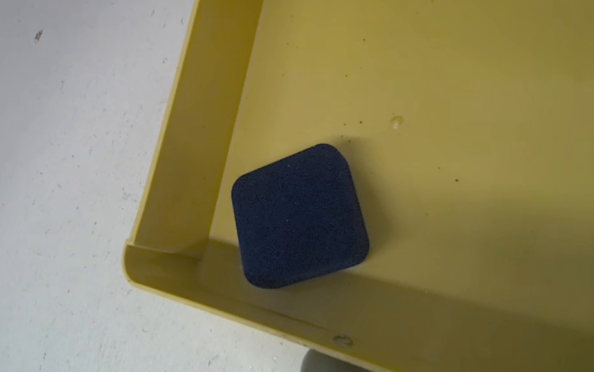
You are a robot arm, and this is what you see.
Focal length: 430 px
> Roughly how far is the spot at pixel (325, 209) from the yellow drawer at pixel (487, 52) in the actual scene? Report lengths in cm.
9.8
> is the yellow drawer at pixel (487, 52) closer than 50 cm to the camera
yes
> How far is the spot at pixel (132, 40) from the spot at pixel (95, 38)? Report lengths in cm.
4.3
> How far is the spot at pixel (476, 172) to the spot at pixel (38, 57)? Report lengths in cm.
35.1
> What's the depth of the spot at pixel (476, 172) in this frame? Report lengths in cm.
19.7
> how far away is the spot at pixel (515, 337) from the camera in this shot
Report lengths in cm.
17.9
